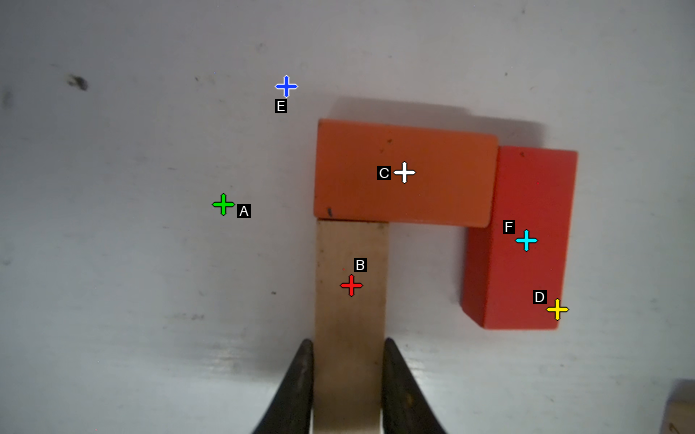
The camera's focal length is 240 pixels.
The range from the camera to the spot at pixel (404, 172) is 7.9 centimeters.
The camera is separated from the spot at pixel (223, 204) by 9.0 centimeters.
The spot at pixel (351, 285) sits 8.1 centimeters from the camera.
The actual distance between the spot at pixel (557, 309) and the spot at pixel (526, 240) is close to 2.7 centimeters.
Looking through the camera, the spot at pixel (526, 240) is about 8.3 centimeters away.
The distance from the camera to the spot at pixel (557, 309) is 8.6 centimeters.
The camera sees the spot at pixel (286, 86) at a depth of 8.7 centimeters.
